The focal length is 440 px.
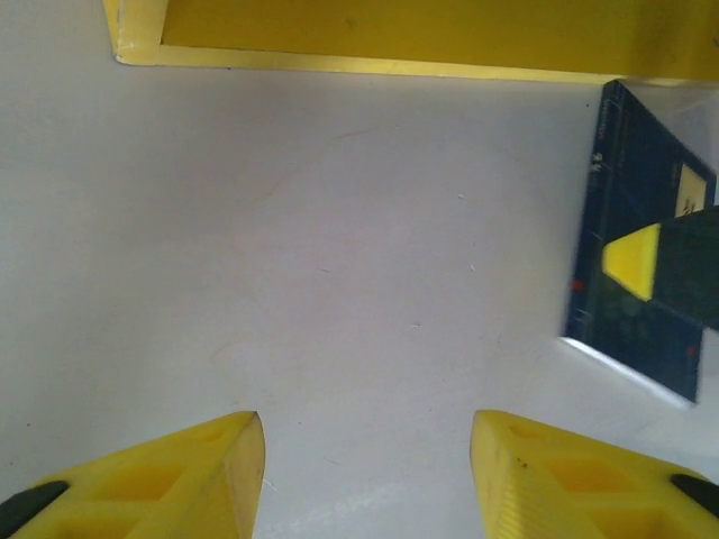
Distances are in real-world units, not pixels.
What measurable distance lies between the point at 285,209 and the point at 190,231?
0.037m

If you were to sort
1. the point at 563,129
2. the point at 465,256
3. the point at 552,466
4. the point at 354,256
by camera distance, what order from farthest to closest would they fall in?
the point at 563,129, the point at 465,256, the point at 354,256, the point at 552,466

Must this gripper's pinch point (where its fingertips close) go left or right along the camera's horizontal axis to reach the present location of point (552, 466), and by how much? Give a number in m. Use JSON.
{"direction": "right", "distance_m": 0.028}

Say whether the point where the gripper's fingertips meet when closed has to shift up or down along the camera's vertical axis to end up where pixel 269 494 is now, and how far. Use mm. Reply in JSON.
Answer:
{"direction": "down", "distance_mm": 45}

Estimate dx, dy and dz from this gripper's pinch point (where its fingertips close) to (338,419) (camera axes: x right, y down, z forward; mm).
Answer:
(-10, 24, 78)

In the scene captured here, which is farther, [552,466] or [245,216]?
[245,216]

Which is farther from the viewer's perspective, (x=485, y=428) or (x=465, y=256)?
(x=465, y=256)

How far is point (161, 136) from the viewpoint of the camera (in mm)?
151

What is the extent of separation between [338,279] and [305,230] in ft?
0.078

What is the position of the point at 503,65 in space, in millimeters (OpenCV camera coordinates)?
(77, -108, 234)

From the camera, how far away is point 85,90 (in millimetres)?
141

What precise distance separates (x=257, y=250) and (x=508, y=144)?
155mm

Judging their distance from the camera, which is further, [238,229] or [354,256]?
[354,256]

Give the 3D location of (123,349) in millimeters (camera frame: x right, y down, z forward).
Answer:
(-75, 25, 138)

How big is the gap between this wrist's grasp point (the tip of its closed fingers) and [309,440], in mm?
80

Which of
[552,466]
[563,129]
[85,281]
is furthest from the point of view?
[563,129]

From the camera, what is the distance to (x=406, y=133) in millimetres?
206

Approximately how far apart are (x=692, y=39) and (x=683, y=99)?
4.9cm

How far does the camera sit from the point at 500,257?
227 millimetres

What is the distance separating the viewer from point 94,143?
141mm

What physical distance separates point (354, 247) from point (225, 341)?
0.211ft

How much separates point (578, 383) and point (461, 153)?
5.66 inches

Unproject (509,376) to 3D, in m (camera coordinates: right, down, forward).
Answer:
(0.075, 0.054, 0.221)

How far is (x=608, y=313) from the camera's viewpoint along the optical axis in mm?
254

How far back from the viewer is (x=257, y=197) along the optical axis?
0.166m

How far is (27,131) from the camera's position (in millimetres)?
132

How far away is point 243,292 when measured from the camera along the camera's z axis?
0.522 ft
